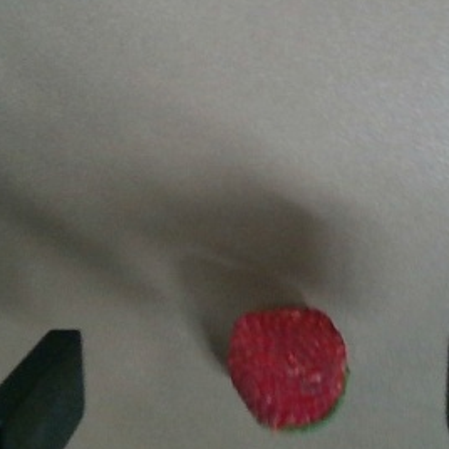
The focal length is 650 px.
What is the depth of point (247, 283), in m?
0.180
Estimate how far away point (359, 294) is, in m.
0.185
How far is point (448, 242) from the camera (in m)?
0.186
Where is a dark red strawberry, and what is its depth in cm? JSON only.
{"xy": [289, 349], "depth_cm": 15.1}
